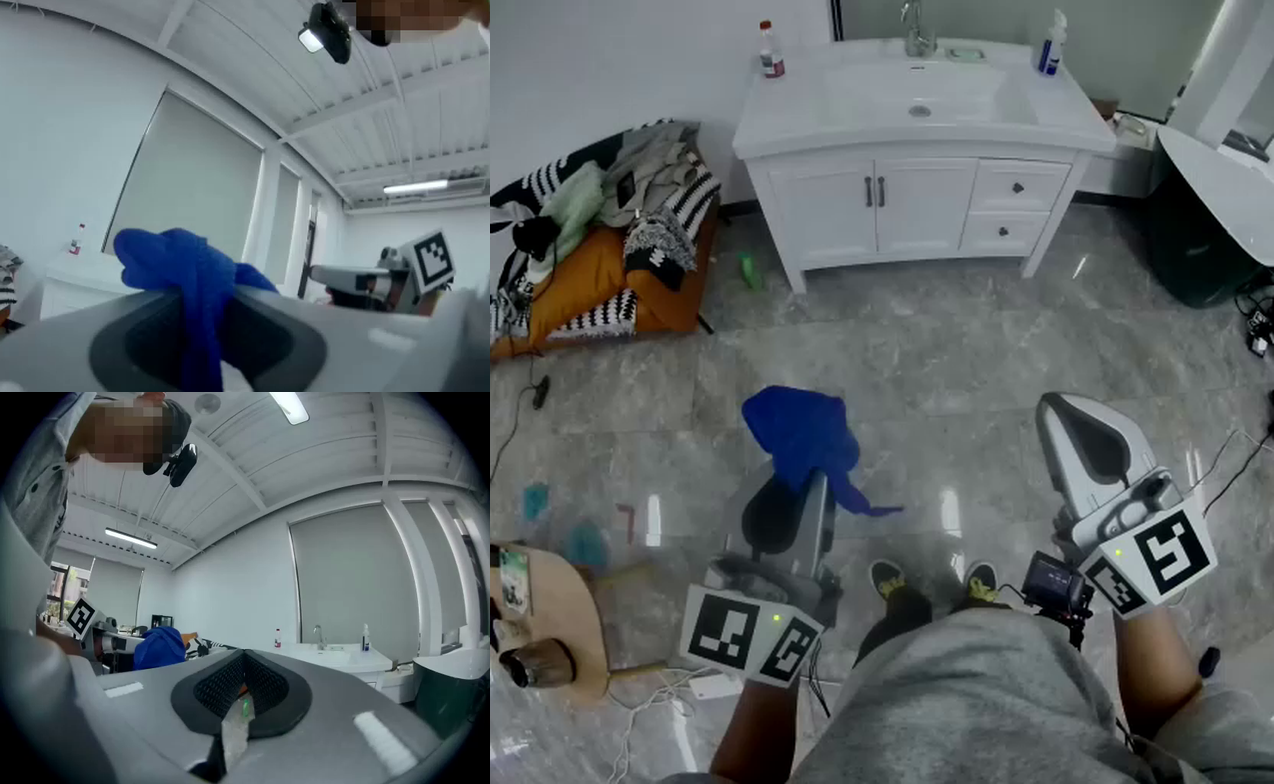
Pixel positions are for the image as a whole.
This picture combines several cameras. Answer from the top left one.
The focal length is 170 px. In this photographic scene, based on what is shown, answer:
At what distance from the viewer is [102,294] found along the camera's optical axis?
58.2cm

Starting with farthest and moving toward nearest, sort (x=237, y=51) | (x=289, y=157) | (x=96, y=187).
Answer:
(x=289, y=157), (x=237, y=51), (x=96, y=187)

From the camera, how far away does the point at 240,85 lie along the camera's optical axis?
1884 millimetres

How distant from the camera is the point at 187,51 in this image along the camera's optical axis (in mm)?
1448

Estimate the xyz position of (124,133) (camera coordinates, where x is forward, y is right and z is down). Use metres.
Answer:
(1.129, -0.926, -0.517)

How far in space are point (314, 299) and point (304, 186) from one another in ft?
6.93

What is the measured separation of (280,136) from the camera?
2.62 metres

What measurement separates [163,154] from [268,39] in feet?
4.86

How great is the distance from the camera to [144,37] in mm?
1098

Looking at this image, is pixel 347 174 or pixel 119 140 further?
pixel 347 174

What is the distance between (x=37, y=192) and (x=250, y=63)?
220.7cm

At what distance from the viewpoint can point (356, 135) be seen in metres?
2.44

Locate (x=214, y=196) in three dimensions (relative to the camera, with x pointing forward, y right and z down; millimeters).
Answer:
(1906, -327, 0)

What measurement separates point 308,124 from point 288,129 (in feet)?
1.03

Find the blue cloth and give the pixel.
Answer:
(192, 302)

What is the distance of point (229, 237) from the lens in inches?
79.10

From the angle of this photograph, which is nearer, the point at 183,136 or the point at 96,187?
the point at 96,187

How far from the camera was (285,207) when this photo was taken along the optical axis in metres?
2.85
